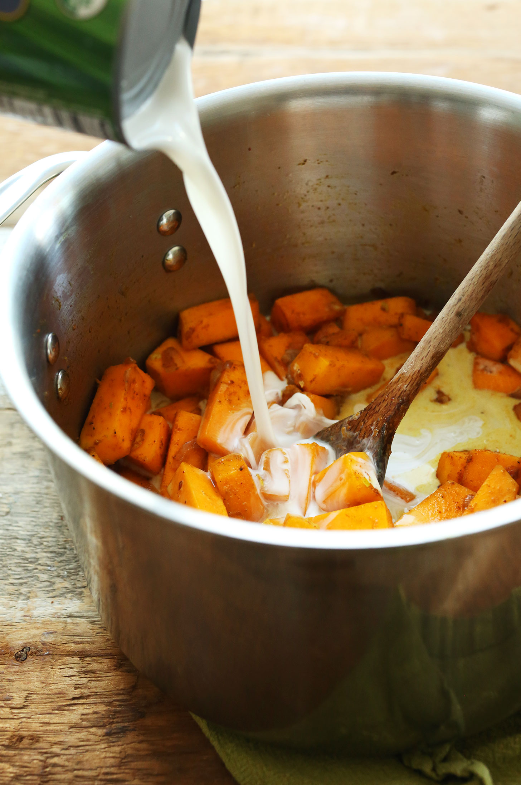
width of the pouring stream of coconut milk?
About 1.2 centimetres.

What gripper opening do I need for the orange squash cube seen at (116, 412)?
About 2.0 centimetres.

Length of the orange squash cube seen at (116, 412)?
About 4.0 centimetres.

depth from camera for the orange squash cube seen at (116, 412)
About 47.2 centimetres.

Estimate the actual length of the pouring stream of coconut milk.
About 14.1 centimetres.

